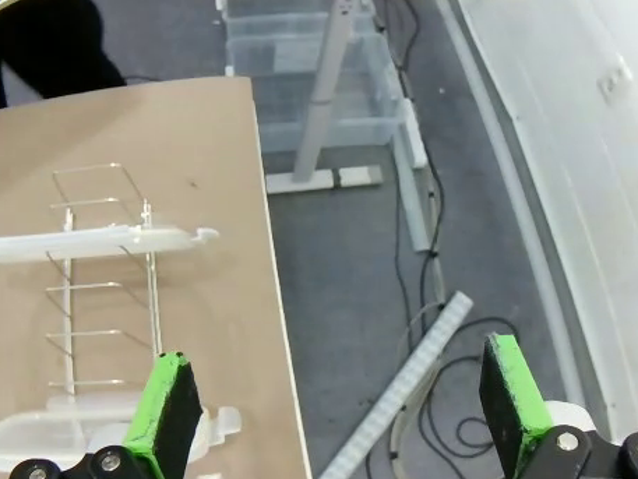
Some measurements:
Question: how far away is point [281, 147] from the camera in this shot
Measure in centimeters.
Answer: 164 centimeters

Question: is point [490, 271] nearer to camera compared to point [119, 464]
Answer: no

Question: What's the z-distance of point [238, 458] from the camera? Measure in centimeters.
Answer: 43 centimeters

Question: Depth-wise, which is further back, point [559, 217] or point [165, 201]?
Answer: point [559, 217]

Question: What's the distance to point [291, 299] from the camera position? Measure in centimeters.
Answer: 146 centimeters

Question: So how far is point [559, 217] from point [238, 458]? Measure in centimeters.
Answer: 141 centimeters

